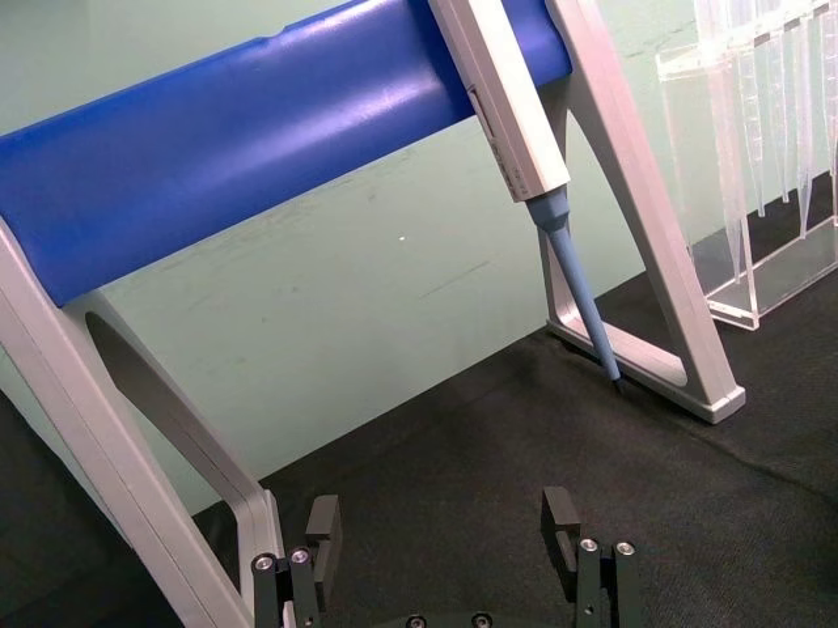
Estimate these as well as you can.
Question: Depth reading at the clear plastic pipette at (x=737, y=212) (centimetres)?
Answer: 32.3

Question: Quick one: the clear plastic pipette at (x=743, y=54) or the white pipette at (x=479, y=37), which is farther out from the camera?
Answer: clear plastic pipette

